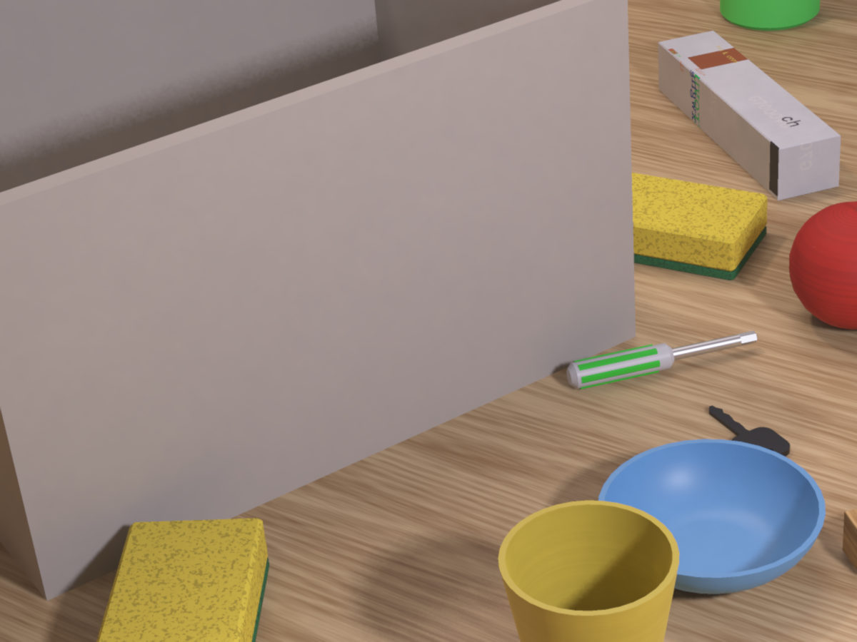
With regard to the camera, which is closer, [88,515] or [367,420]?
[88,515]

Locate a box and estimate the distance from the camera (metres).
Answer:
[749, 115], 1.267 metres

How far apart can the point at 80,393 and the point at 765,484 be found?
0.35 metres

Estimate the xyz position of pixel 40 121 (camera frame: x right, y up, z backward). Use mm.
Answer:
(-231, 119, -1121)

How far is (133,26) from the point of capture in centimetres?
113.0

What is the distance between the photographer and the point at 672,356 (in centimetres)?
107.9

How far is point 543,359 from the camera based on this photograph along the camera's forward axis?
3.554 feet

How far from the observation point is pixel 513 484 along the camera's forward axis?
100.6cm

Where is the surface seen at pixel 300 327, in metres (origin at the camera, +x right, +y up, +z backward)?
(-0.066, -0.003, -0.973)

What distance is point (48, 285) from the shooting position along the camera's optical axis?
34.58 inches

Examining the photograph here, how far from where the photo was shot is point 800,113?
126.5 cm

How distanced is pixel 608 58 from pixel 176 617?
37.7cm

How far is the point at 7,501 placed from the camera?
0.95 m

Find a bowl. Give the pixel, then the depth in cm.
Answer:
[724,509], 96.5 cm

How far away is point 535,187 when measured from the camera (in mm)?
1025

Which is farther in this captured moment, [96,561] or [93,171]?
[96,561]

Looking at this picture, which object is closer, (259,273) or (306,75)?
(259,273)

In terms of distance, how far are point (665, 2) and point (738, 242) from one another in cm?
43.8

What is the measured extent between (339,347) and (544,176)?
0.15 m
